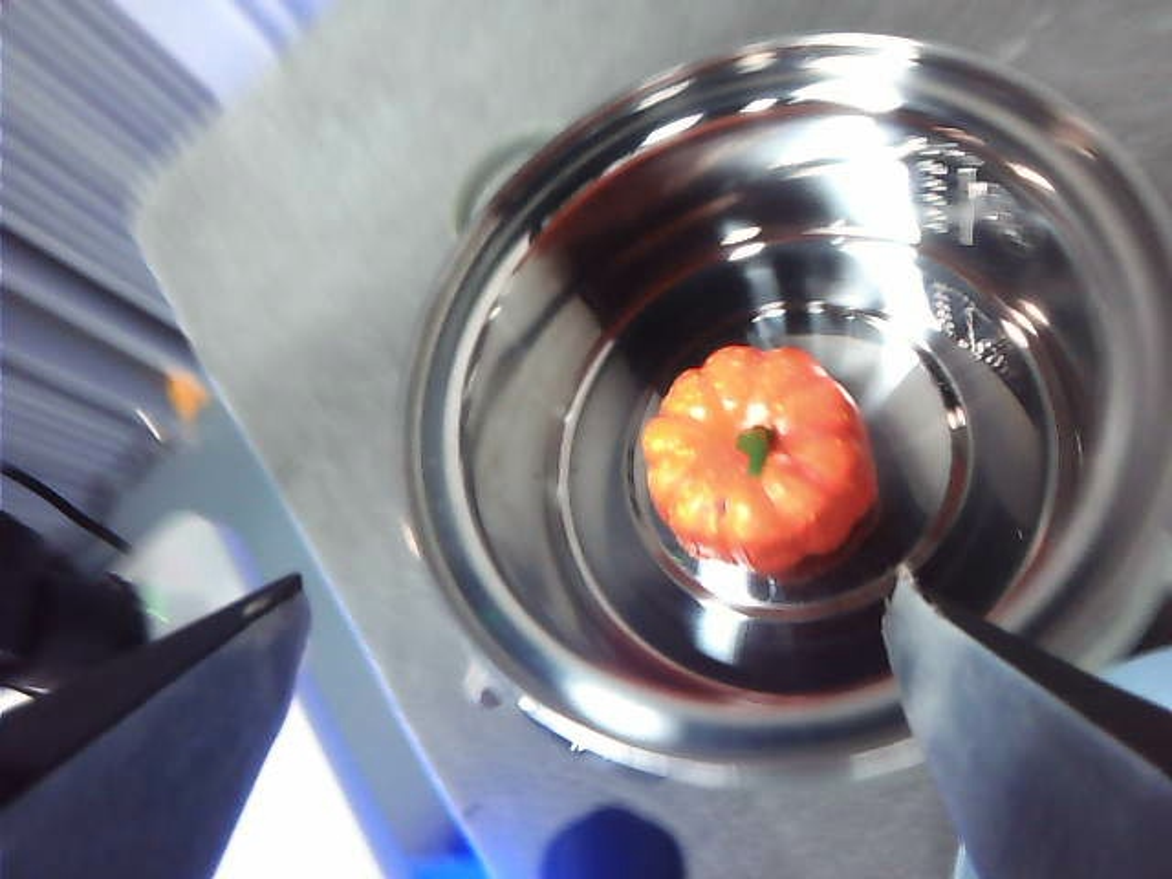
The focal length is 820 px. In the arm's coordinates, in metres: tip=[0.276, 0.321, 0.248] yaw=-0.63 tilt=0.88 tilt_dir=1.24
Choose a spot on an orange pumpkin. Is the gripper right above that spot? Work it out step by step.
Orange pumpkin: at (760, 458)
Going straight down, the gripper lands at: (788, 747)
Error right in the image ≈ 0.013 m, ignoring height (the point only appears left of the landing spot because of the viewpoint)
Error up in the image ≈ 0.074 m
Image right, in the arm's axes = (cos(yaw), sin(yaw)) = (cos(-0.63), sin(-0.63)) = (0.808, -0.589)
Image up, in the arm's axes = (-sin(yaw), cos(yaw)) = (0.589, 0.808)
Move = error right × image right + error up × image up = 0.013 × (0.808, -0.589) + 0.074 × (0.589, 0.808) = (0.054, 0.052) m
New position = tip + move = (0.276, 0.321) + (0.054, 0.052) = (0.330, 0.373) m
Distance to move = √(0.054² + 0.052²) = 0.075 m
Lined up (within 0.02 m)? 0.075 ≥ 0.02, so no
